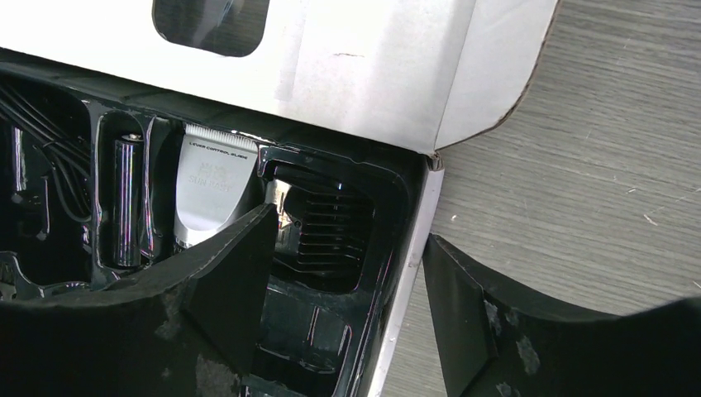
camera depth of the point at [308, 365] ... 7.0 in
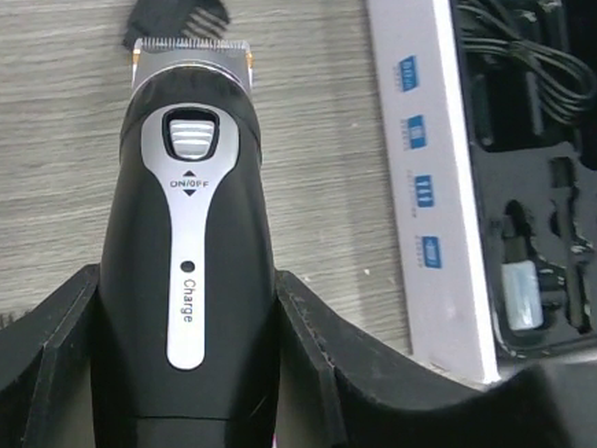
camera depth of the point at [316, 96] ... 12.5 in
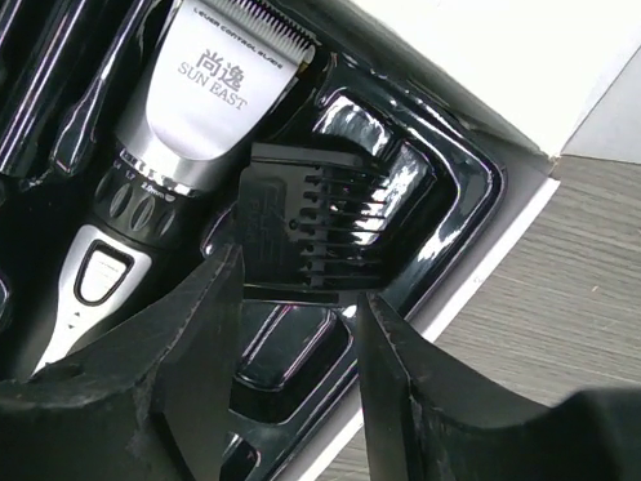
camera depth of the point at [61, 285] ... 6.9 in
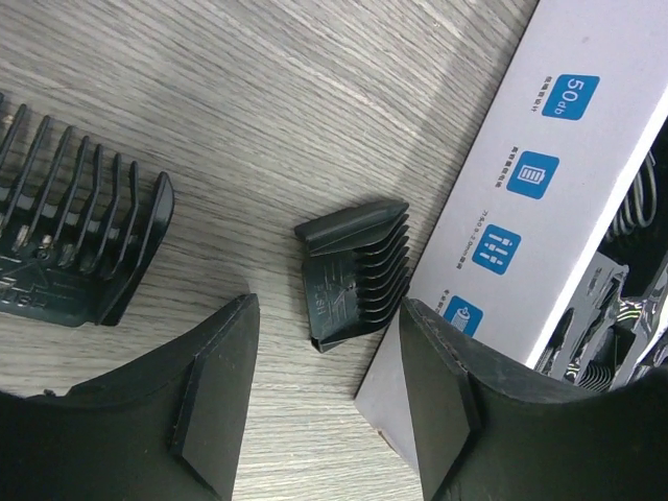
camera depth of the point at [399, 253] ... 6.8 in
